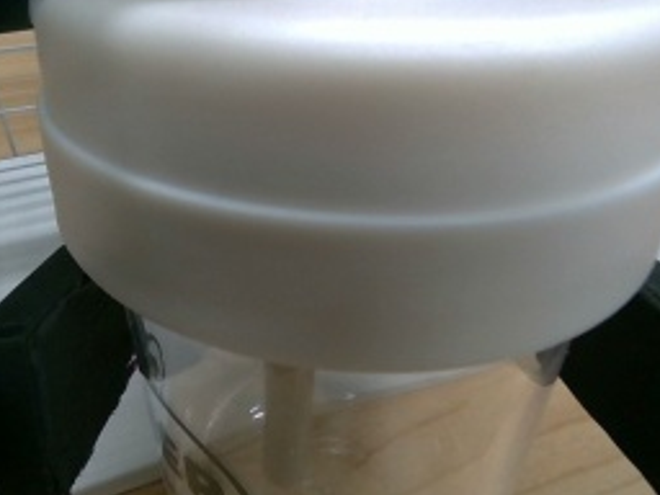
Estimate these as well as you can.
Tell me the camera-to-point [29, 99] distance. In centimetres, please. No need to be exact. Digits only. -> 28
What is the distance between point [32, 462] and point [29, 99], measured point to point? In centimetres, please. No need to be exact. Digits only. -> 27
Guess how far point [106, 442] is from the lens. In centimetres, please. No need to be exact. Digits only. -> 15
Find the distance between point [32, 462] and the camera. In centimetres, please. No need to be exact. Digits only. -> 7
